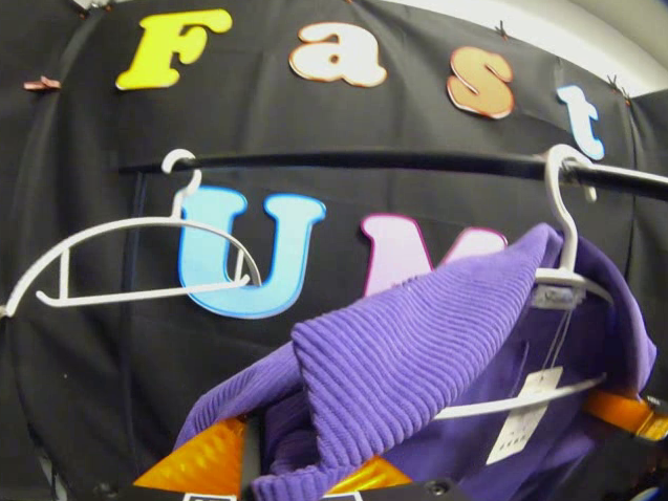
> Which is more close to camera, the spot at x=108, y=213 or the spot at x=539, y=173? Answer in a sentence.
Pretty sure it's the spot at x=539, y=173.
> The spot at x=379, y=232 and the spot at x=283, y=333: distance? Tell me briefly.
326 mm
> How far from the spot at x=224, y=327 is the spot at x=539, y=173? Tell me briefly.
Approximately 690 mm.
